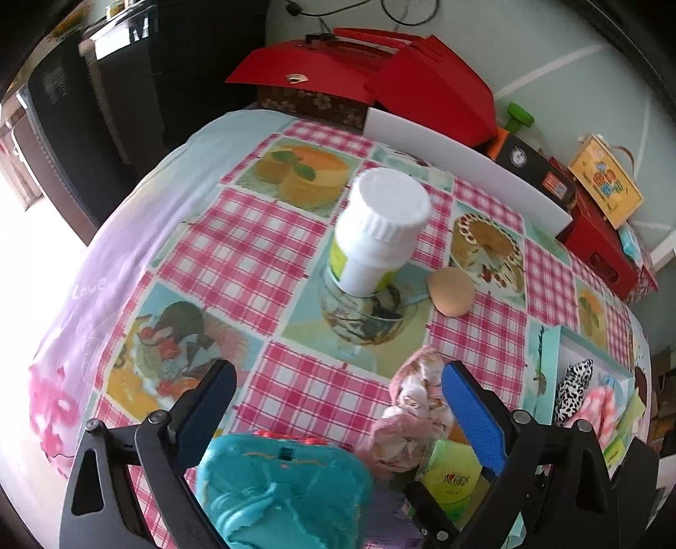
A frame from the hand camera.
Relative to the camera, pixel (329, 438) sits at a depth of 17.1 centimeters.
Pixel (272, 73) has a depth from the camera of 35.2 centimeters.
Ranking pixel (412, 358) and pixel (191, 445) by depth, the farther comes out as pixel (412, 358).
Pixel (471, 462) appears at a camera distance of 13.6 centimeters.
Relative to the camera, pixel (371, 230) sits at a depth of 14.7 centimeters.
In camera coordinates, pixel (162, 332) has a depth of 17.7 centimeters.
